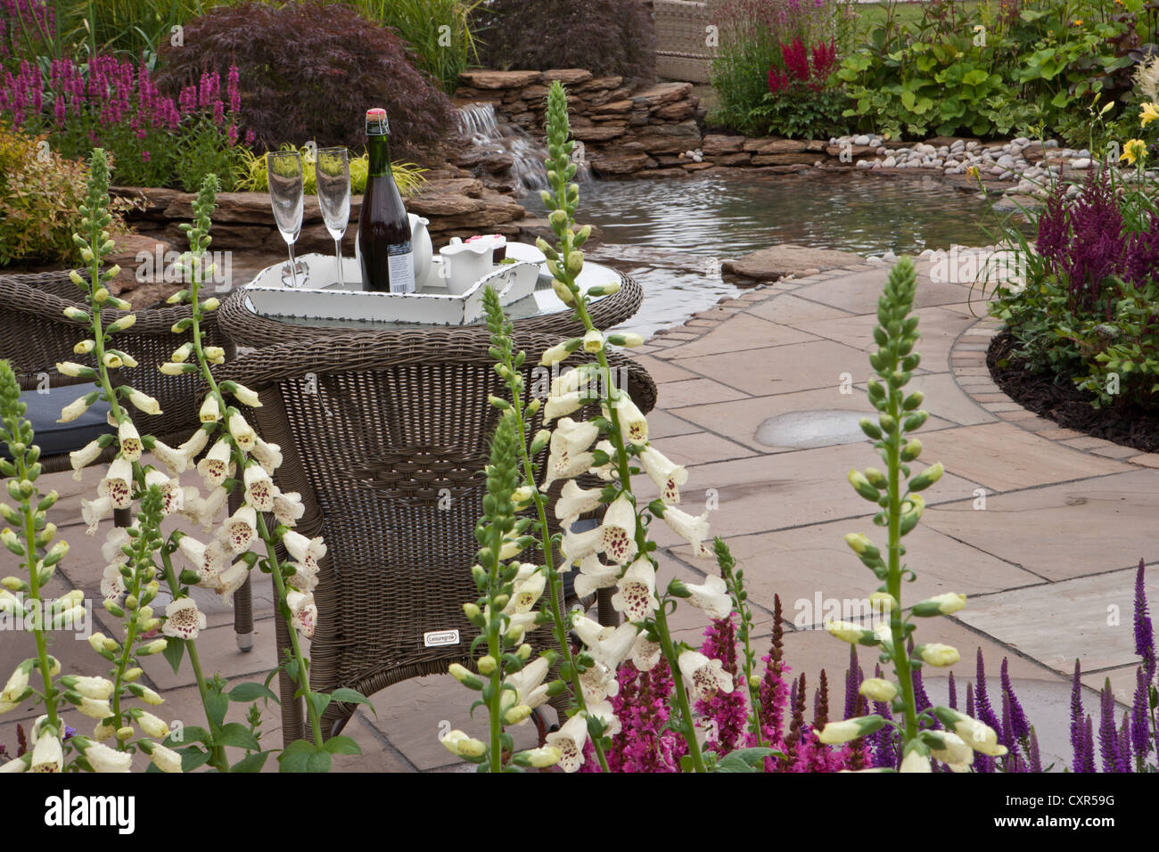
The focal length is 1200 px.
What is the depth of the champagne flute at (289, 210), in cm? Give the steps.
Edge pixels: (283, 150), (295, 286)
True span ≈ 37.6 cm
Span in the image = √((295 - 283)² + (286 - 150)²) = 137 px
Distance from the camera = focal length × true span / span in the image = 1200 × 37.6 / 137 = 329.3 cm
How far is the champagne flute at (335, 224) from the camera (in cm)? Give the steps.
Edge pixels: (330, 147), (340, 285)
True span ≈ 38.9 cm
Span in the image = √((340 - 330)² + (285 - 147)²) = 138 px
Distance from the camera = focal length × true span / span in the image = 1200 × 38.9 / 138 = 338.3 cm
